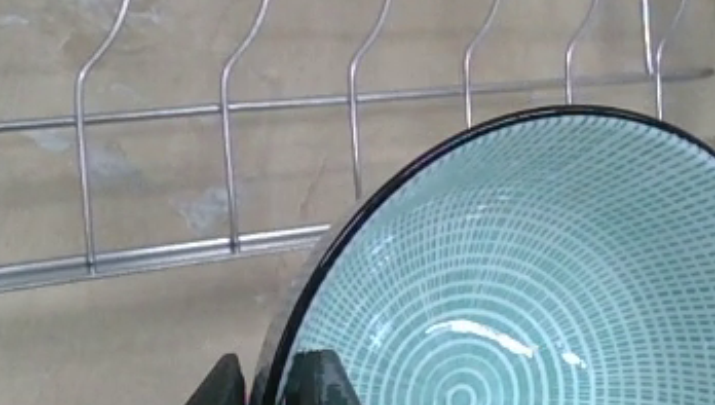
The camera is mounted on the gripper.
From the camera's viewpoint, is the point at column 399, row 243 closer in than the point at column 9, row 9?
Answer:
yes
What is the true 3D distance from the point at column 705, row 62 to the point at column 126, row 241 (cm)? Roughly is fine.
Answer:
25 centimeters
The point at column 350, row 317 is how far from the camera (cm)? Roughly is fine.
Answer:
15 centimeters
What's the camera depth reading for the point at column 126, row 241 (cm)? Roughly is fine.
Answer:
27 centimeters
